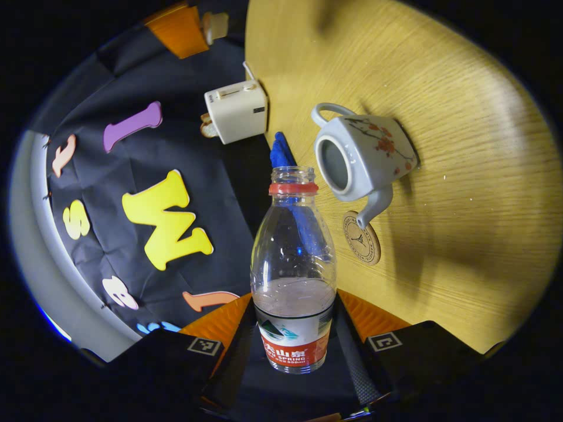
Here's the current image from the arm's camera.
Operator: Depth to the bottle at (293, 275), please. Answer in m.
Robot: 0.094 metres
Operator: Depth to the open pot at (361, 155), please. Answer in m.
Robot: 0.091 metres
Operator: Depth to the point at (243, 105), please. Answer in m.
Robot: 0.372 metres
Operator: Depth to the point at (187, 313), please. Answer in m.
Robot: 0.624 metres
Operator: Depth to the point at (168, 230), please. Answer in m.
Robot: 0.570 metres
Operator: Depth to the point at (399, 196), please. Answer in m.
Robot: 0.144 metres
